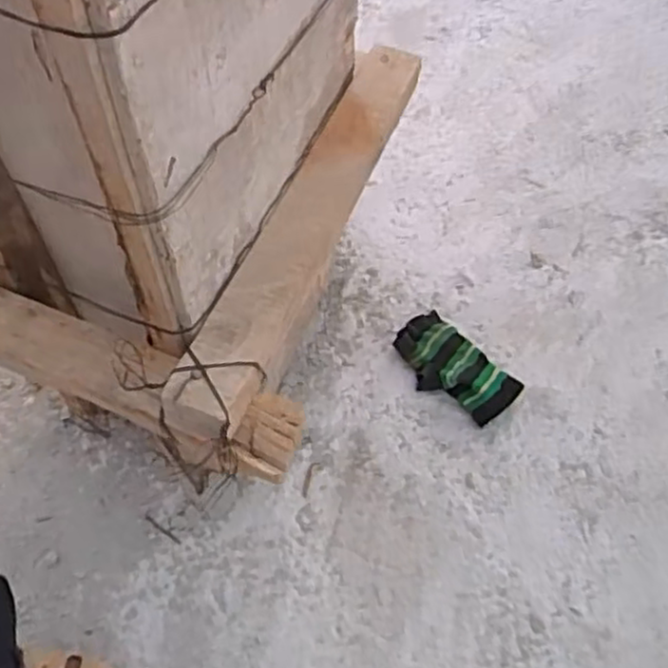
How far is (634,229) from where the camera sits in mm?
1044

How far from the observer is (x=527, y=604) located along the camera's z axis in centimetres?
76.2

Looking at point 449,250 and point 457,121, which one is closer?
point 449,250

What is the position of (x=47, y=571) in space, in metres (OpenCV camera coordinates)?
(-0.310, 0.257, 0.788)

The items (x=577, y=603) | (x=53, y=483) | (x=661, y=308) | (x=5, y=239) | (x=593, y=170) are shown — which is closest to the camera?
(x=5, y=239)

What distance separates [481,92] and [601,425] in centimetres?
59.9

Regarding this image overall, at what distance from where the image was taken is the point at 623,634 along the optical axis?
74.8 cm

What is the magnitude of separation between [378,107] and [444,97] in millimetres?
506

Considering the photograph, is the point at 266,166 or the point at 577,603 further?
the point at 577,603

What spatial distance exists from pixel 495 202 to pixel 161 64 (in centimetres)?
75.1

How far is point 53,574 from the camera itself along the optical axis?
787 millimetres

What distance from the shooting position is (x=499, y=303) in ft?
3.175

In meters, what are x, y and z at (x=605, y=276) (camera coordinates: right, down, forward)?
(0.364, -0.076, 1.000)

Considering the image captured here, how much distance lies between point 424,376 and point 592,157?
1.571 ft

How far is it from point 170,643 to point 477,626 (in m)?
0.312

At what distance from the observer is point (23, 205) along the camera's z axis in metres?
0.557

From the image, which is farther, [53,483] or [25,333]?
[53,483]

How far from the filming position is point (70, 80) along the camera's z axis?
14.91 inches

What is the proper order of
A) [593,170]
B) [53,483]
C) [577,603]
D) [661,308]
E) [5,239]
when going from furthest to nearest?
[593,170] > [661,308] > [53,483] > [577,603] > [5,239]

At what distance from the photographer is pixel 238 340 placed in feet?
1.859

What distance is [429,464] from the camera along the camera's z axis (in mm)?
853

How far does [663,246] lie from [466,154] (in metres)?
0.311

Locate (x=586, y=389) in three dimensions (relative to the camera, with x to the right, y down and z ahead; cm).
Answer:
(30.8, 6.7, 90.5)
